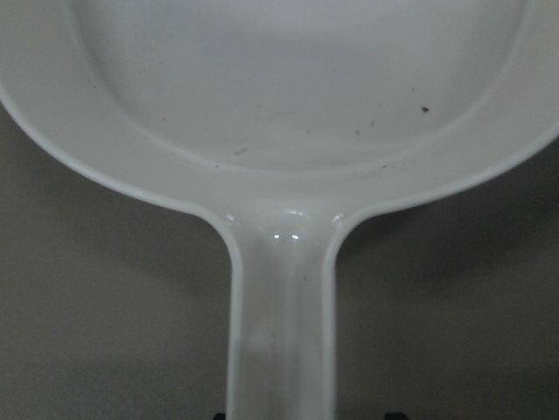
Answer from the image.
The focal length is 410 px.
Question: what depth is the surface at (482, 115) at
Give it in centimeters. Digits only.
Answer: 16.2

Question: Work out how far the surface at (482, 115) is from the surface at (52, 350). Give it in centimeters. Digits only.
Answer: 22.0

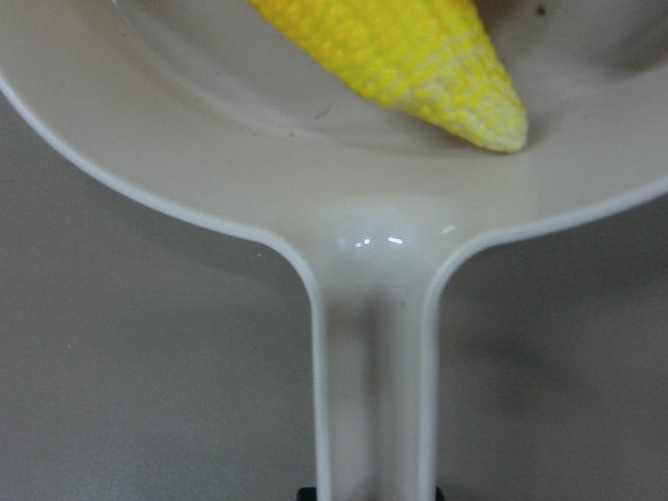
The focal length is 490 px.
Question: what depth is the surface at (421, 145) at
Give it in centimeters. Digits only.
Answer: 16.0

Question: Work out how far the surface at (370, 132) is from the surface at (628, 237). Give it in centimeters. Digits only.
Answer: 9.0

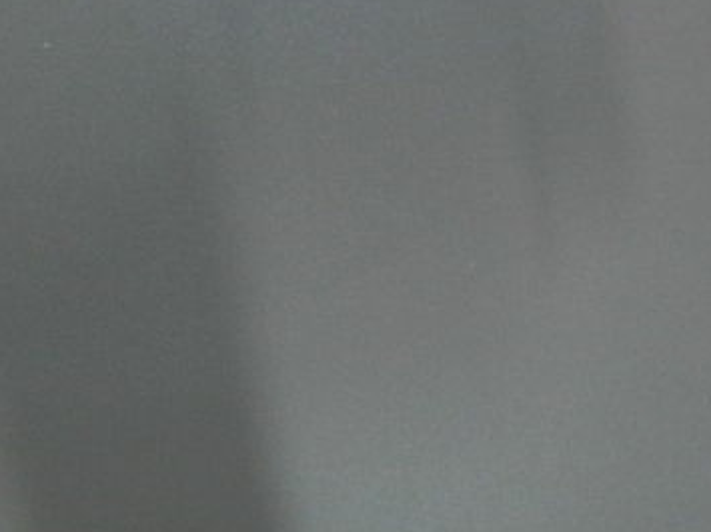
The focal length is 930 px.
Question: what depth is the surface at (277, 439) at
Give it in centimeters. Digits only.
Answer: 34.9

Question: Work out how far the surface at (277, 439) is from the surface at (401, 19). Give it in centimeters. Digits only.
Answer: 16.3

